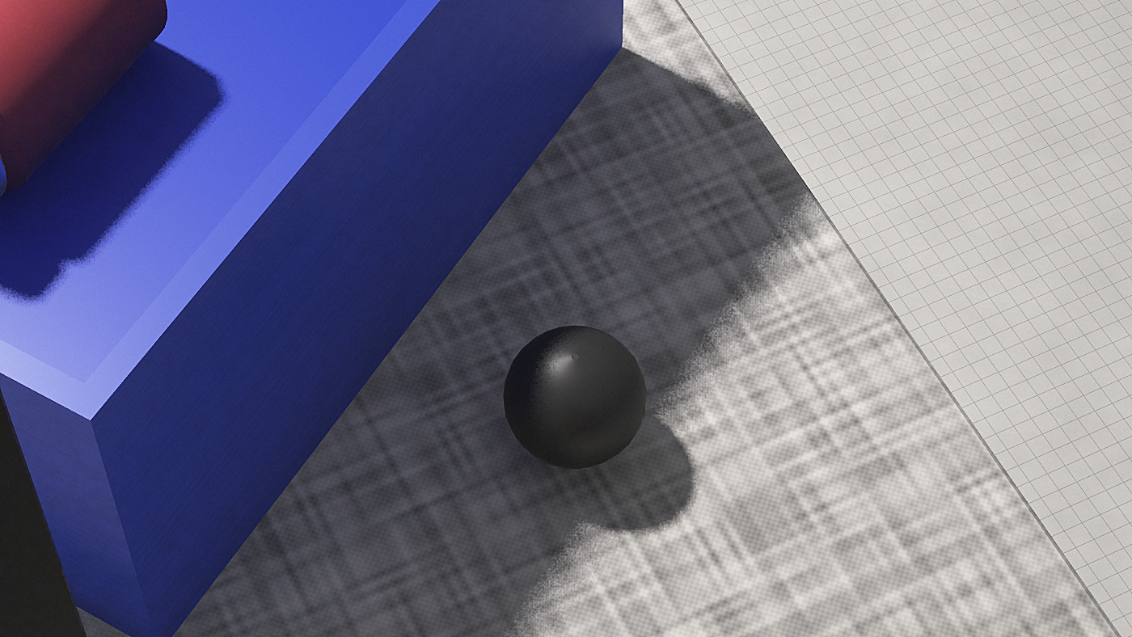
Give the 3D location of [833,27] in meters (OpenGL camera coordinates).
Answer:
(0.179, 0.195, -1.625)

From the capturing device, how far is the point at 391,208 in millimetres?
687

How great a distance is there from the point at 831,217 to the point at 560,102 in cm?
77.8

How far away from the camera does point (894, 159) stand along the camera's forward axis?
1.560 meters

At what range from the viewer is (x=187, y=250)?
0.752 meters

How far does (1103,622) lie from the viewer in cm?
68.1

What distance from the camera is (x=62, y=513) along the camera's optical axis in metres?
0.634

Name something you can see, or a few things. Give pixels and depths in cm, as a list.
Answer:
- ball (575,397): 67.9 cm

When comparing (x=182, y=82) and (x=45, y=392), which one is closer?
(x=45, y=392)

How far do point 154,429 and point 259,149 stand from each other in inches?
7.24

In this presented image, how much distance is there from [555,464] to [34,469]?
15.2 centimetres

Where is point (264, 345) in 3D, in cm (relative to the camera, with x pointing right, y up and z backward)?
(-8.1, -0.7, -64.9)

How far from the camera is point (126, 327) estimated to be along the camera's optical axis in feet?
2.412

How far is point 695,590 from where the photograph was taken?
0.687 m

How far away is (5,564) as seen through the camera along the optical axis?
426 millimetres

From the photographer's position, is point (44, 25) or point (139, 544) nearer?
point (139, 544)

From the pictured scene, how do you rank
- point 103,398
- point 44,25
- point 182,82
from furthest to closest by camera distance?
1. point 182,82
2. point 44,25
3. point 103,398

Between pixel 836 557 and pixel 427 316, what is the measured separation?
0.146 meters
